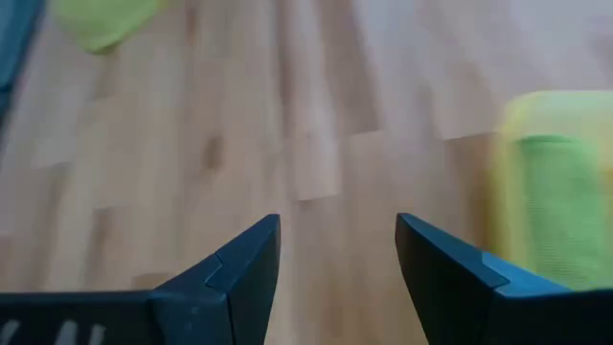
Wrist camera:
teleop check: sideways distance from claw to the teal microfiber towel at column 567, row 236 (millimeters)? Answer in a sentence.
It comes to 136 millimetres to the right.
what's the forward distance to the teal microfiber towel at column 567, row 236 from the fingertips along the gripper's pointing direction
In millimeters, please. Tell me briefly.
About 56 millimetres, forward only.
